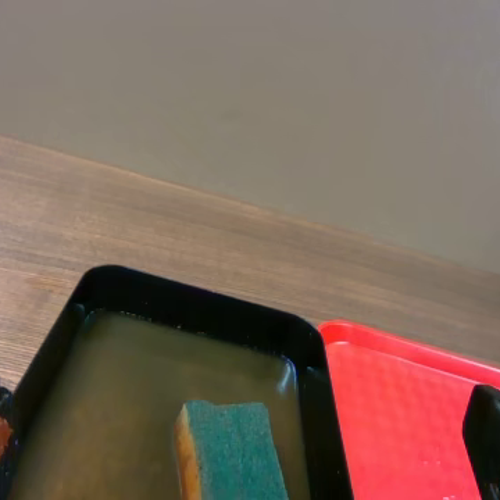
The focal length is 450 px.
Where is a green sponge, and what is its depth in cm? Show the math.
Pixel: (229, 465)
Endpoints: (177, 450), (275, 450)
Size in pixels = 275 - 177 = 98 px
Real size ~ 5.6 cm
Distance = focal length * real size / size in pixels = 450 * 5.6 / 98 = 25.7 cm
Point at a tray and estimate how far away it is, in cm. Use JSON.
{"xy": [154, 345], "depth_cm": 34.0}
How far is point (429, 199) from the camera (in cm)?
64.2
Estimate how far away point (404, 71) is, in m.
0.55
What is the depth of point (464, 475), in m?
0.33
